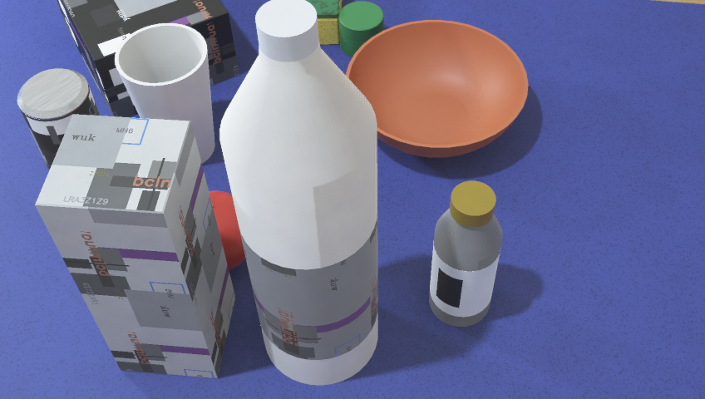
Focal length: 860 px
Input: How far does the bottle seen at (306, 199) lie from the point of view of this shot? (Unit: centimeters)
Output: 45.9 cm.
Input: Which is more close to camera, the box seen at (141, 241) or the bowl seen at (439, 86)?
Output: The box.
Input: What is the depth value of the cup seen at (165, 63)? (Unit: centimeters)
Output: 74.2 cm.
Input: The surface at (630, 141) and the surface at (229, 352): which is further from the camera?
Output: The surface at (630, 141).
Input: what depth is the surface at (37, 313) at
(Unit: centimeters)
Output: 67.8 cm.
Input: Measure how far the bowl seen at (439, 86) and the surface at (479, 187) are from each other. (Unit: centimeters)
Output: 25.8 cm.
